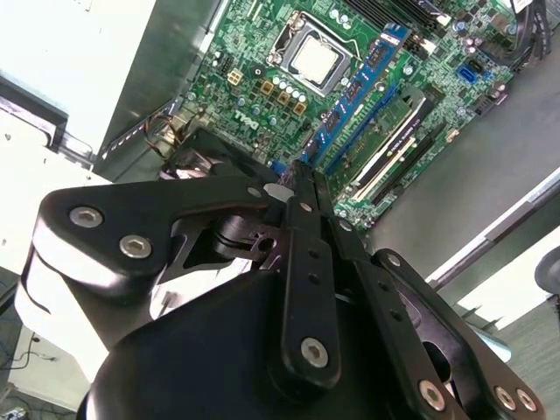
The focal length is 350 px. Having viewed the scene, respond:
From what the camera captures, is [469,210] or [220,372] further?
[469,210]

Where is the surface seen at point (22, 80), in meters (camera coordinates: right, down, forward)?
(-0.152, -0.075, 0.203)

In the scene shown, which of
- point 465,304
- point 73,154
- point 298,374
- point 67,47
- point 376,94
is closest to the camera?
point 298,374

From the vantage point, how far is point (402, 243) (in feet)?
1.067

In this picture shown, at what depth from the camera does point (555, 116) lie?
0.780ft

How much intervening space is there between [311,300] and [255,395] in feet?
0.080

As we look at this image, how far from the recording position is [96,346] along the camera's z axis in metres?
0.071

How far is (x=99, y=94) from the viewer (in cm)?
20.3

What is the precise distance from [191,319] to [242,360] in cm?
1.3

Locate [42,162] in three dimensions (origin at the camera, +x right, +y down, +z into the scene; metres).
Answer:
(-0.148, -0.028, 0.214)

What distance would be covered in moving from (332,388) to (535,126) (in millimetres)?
272

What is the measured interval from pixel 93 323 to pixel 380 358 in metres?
0.062

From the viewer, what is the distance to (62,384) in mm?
1984

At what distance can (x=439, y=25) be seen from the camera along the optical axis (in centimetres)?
27.6

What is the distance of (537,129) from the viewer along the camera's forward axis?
0.799 ft

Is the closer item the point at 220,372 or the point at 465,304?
the point at 220,372

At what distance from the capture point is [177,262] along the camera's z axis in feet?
0.324

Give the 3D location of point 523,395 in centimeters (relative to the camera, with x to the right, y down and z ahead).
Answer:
(6.2, 4.7, 8.6)

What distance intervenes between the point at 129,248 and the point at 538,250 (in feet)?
1.617

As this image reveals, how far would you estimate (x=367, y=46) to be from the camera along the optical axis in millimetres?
304

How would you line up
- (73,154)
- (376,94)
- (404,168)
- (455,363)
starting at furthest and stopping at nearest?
(404,168), (376,94), (73,154), (455,363)

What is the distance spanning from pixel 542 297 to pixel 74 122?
0.560 meters

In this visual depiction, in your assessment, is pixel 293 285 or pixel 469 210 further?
pixel 469 210
